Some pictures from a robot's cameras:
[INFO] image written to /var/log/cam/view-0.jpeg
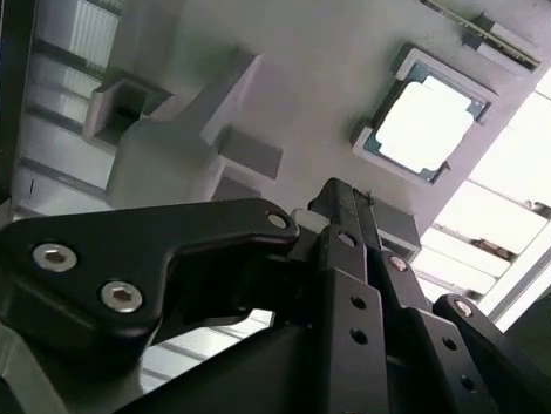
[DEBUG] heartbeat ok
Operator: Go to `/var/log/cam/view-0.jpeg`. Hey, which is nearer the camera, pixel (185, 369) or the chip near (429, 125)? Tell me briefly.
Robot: The chip near (429, 125), by the look of it.
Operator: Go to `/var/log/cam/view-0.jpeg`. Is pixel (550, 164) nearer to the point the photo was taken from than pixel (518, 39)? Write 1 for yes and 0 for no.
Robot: 0
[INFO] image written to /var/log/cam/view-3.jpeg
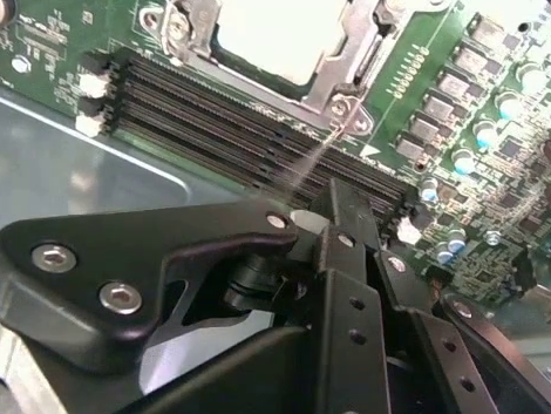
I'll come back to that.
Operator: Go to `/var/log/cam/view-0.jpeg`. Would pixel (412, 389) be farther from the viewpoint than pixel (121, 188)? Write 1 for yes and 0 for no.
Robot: 0
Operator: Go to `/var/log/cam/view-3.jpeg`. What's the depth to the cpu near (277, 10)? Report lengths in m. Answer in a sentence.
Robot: The cpu near (277, 10) sits about 0.172 m away.
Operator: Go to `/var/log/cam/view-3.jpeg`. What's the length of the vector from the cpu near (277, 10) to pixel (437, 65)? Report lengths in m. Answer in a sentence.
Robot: My estimate is 0.064 m.
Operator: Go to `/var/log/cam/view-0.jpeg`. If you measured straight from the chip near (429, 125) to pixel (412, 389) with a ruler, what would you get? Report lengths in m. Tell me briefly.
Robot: Just about 0.194 m.
